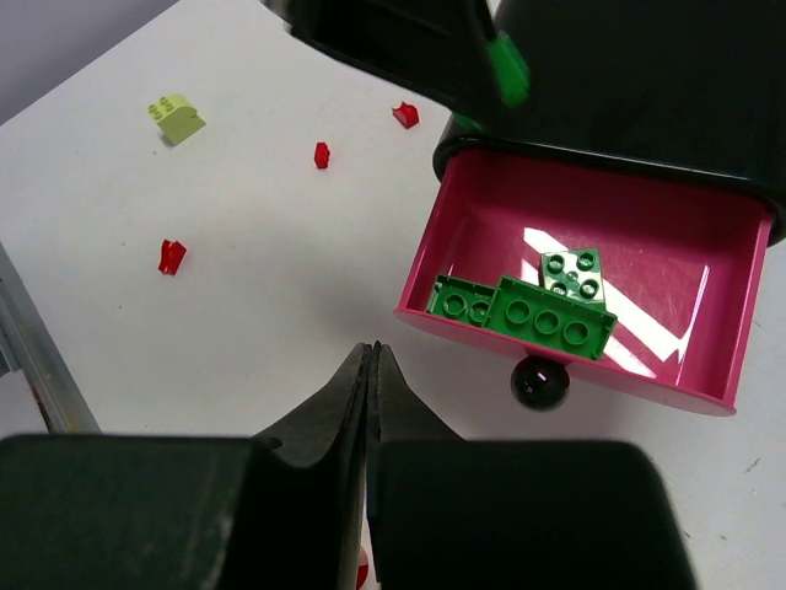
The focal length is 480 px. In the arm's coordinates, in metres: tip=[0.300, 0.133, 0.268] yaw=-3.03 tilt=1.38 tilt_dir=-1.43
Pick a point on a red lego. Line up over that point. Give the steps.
Red lego: at (173, 251)
Spot straight below the gripper: (440, 476)
Offset right in the picture ≈ -0.269 m
Offset up in the picture ≈ 0.225 m
Picture right, in the arm's axes = (cos(yaw), sin(yaw)) = (cos(-3.03), sin(-3.03)) = (-0.994, -0.111)
Picture up, in the arm's axes = (-sin(yaw), cos(yaw)) = (0.111, -0.994)
Move = offset right * picture right + offset up * picture up = -0.269 * (-0.994, -0.111) + 0.225 * (0.111, -0.994) = (0.292, -0.194) m
Goal = tip + move = (0.300, 0.133) + (0.292, -0.194) = (0.592, -0.061) m
Length of the move = sqrt(0.292^2 + (-0.194)^2) = 0.351 m
Lined up before the move (within 0.02 m)? 0.351 >= 0.02, so no
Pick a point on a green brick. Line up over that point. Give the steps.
Green brick: at (528, 312)
Spot straight below the gripper: (440, 476)
Offset right in the picture ≈ 0.062 m
Offset up in the picture ≈ 0.062 m
Picture right, in the arm's axes = (cos(yaw), sin(yaw)) = (cos(-3.03), sin(-3.03)) = (-0.994, -0.111)
Picture up, in the arm's axes = (-sin(yaw), cos(yaw)) = (0.111, -0.994)
Move = offset right * picture right + offset up * picture up = 0.062 * (-0.994, -0.111) + 0.062 * (0.111, -0.994) = (-0.055, -0.069) m
Goal = tip + move = (0.300, 0.133) + (-0.055, -0.069) = (0.245, 0.064) m
Length of the move = sqrt((-0.055)^2 + (-0.069)^2) = 0.088 m
Lined up before the move (within 0.02 m)? 0.088 >= 0.02, so no
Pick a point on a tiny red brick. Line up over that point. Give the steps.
Tiny red brick: at (323, 153)
Spot straight below the gripper: (440, 476)
Offset right in the picture ≈ -0.111 m
Offset up in the picture ≈ 0.329 m
Picture right, in the arm's axes = (cos(yaw), sin(yaw)) = (cos(-3.03), sin(-3.03)) = (-0.994, -0.111)
Picture up, in the arm's axes = (-sin(yaw), cos(yaw)) = (0.111, -0.994)
Move = offset right * picture right + offset up * picture up = -0.111 * (-0.994, -0.111) + 0.329 * (0.111, -0.994) = (0.147, -0.315) m
Goal = tip + move = (0.300, 0.133) + (0.147, -0.315) = (0.447, -0.182) m
Length of the move = sqrt(0.147^2 + (-0.315)^2) = 0.348 m
Lined up before the move (within 0.02 m)? 0.348 >= 0.02, so no
